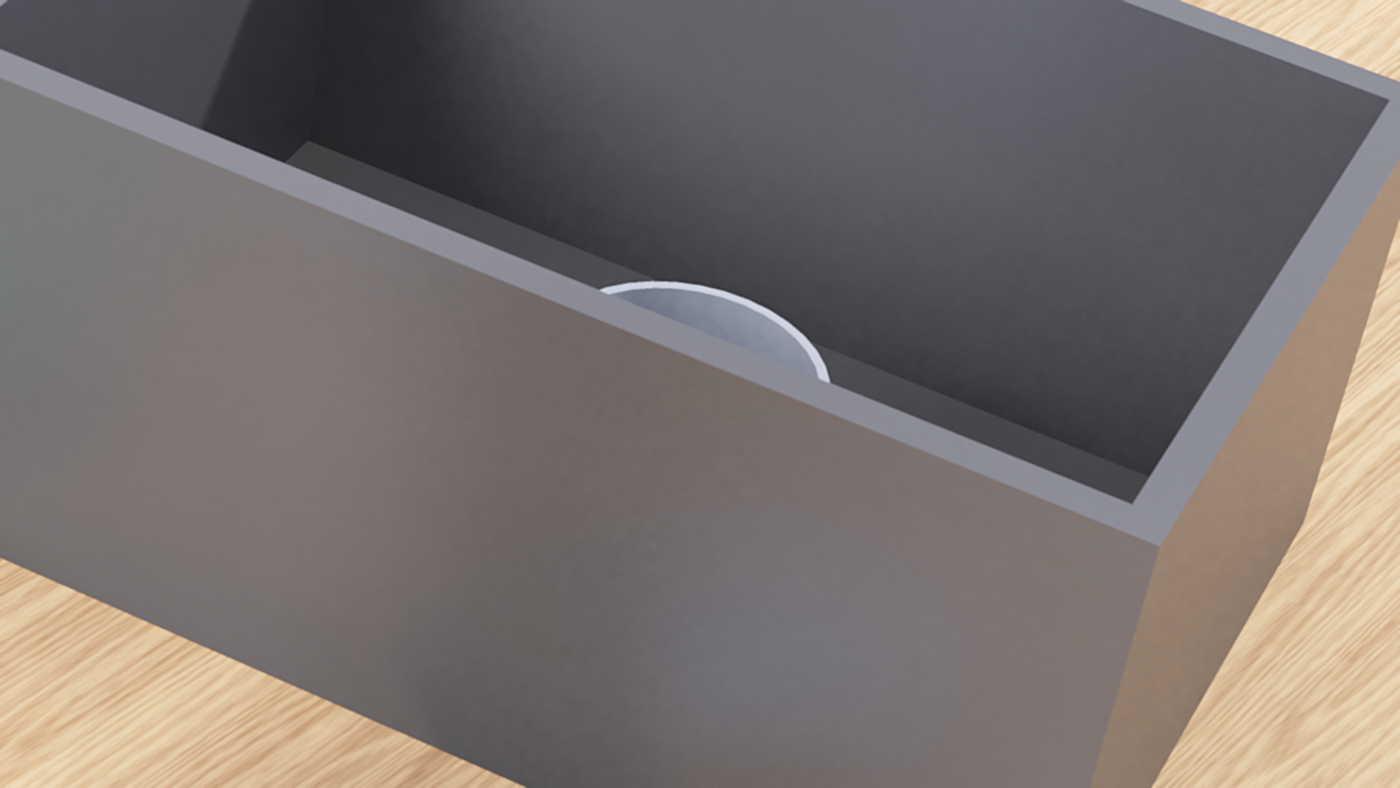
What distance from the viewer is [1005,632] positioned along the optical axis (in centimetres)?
112.1

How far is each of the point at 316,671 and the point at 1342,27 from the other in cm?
58.8

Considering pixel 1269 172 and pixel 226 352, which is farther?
pixel 1269 172

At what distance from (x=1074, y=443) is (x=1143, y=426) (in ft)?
0.09

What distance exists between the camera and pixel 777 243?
4.599 ft

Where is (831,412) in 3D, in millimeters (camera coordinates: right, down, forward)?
(35, 5, 1108)

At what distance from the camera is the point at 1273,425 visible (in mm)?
1211

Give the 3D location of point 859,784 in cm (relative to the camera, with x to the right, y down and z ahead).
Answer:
(4.4, 10.9, 117.1)

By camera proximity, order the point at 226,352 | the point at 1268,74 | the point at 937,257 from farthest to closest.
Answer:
1. the point at 937,257
2. the point at 1268,74
3. the point at 226,352

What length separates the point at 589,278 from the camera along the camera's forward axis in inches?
56.13

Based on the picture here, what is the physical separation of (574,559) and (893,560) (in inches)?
3.90

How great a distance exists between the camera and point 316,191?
1151 mm

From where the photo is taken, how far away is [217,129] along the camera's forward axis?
4.539 ft

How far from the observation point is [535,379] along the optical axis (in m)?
1.15

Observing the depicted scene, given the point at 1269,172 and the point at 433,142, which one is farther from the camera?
the point at 433,142

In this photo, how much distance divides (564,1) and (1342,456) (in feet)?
0.99

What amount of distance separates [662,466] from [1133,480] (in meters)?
0.29

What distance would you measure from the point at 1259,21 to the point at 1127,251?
0.32 meters

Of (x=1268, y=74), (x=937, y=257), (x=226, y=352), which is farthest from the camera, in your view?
(x=937, y=257)

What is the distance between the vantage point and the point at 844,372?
140.6cm

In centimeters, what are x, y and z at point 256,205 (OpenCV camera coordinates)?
(-12.2, -5.2, 115.5)

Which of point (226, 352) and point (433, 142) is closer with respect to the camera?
point (226, 352)

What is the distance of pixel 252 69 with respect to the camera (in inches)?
54.80
